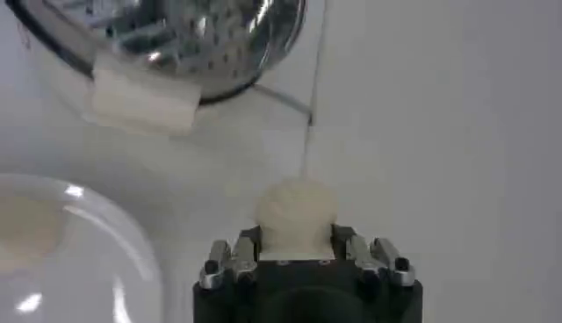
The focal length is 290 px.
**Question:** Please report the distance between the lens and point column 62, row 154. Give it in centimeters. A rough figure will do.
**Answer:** 36 cm

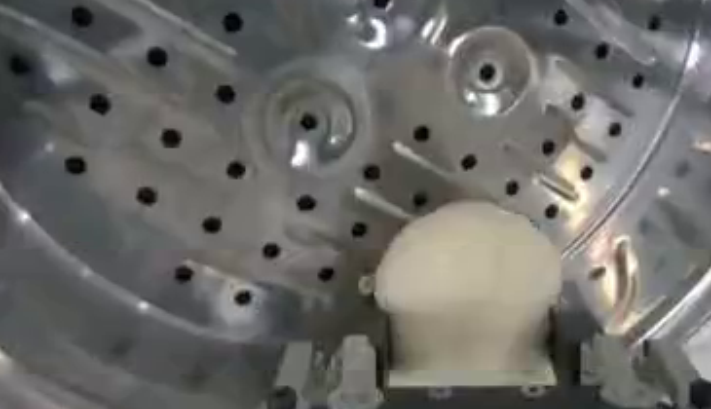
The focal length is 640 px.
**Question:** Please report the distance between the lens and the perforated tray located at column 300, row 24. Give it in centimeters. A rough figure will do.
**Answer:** 22 cm

